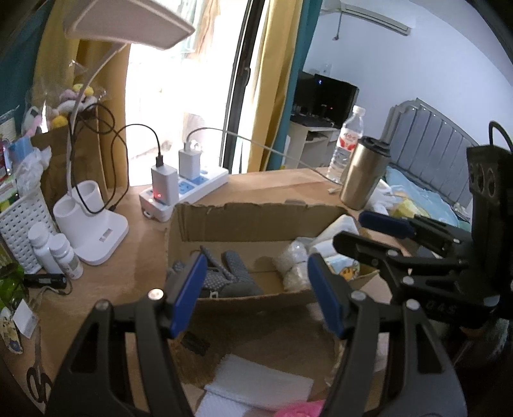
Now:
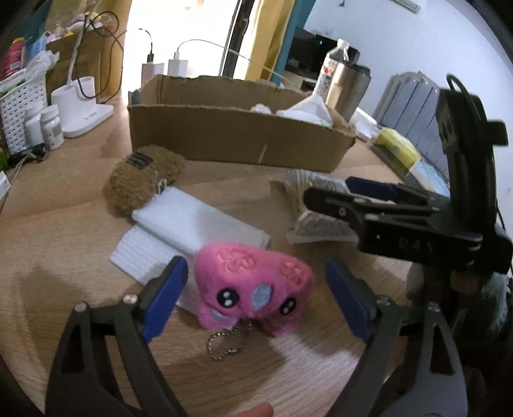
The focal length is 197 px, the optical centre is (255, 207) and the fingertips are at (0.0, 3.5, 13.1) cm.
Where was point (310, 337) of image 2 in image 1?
out of view
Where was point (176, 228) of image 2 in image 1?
[246, 394]
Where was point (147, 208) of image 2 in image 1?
[216, 381]
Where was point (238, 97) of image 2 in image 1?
[267, 222]
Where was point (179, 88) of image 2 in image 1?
[203, 218]
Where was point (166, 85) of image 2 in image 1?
[188, 214]
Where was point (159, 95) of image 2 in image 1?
[182, 225]
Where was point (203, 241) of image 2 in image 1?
[269, 399]
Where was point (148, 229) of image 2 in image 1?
[220, 395]
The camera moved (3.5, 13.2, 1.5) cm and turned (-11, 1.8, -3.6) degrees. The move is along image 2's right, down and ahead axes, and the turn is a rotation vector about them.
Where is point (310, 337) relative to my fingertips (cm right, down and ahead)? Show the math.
Match in image 1: out of view, so can't triangulate
Depth by eye ≈ 11.1 cm
Right of the camera ≈ 3.9 cm
Down from the camera ≈ 9.1 cm
From the fingertips = (right, down, depth) − fingertips = (3.9, 9.1, 11.1) − (0.0, 3.5, 13.1) = (3.9, 5.6, -2.0) cm
Would the fingertips close on that exact spot? no
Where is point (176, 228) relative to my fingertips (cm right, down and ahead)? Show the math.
Match in image 1: (246, 394)
Lens distortion: too large to triangulate
Depth by eye ≈ 13.6 cm
Right of the camera ≈ -5.8 cm
Down from the camera ≈ 1.5 cm
From the fingertips = (right, down, depth) − fingertips = (-5.8, 1.5, 13.6) − (0.0, 3.5, 13.1) = (-5.8, -2.0, 0.5) cm
Would the fingertips close on that exact spot? no
